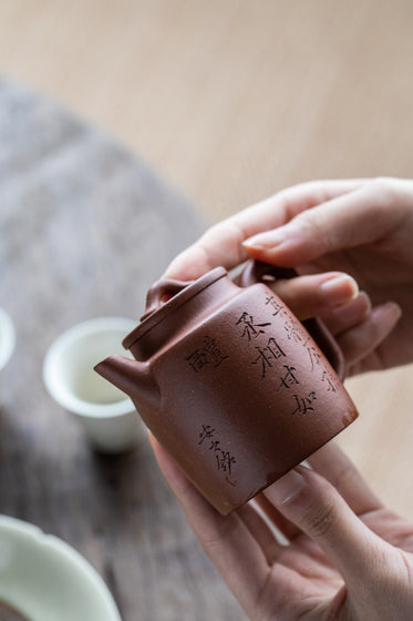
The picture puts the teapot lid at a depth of 16.1 in.
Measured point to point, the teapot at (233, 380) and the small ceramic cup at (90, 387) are 5.3 in apart.
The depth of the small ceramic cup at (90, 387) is 20.5 in.
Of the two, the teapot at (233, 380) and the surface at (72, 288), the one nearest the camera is the teapot at (233, 380).
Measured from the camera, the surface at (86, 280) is 21.6 in away.
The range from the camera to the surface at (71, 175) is 23.0 in.
